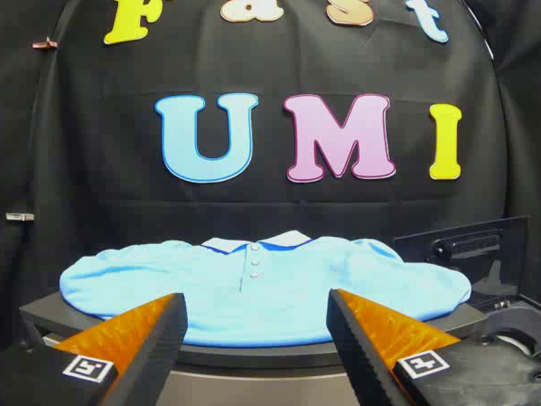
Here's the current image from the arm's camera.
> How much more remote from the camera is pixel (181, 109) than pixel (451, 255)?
about 15.0 in
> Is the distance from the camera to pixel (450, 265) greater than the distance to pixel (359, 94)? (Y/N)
N
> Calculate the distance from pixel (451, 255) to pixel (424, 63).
about 34.0 in
